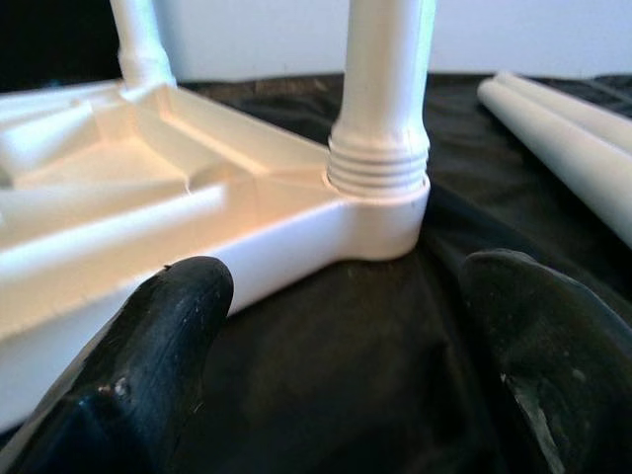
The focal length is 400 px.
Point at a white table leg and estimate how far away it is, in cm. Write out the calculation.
Position in the image: (385, 69)
Edge pixels: (343, 94), (422, 99)
Size in the image = sqrt((422 - 343)^2 + (99 - 94)^2) = 79 px
True size: about 3.6 cm
Distance from the camera = focal length * true size / size in the image = 400 * 3.6 / 79 = 18.2 cm
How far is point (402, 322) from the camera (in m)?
0.175
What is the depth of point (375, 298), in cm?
18.8
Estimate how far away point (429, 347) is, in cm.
16.2
